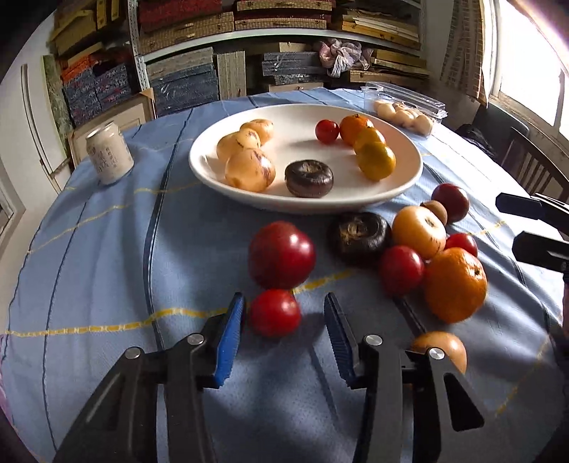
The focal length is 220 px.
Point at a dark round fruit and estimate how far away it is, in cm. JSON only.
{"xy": [359, 236], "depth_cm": 14.1}
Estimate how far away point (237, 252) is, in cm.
15.9
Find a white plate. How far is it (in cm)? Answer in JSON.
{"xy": [305, 208], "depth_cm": 14.3}
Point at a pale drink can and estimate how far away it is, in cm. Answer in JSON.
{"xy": [108, 153], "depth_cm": 21.6}
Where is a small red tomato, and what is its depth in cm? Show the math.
Position in the image: (274, 312)
Opposite edges: (249, 316), (300, 309)
Apparent size = √((300 − 249)² + (316 − 309)²) = 51 px
Real size ≈ 2.6 cm
Distance = focal length × real size ÷ apparent size = 220 × 2.6 ÷ 51 = 11.2 cm
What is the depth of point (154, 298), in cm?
13.3
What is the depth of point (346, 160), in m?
0.228
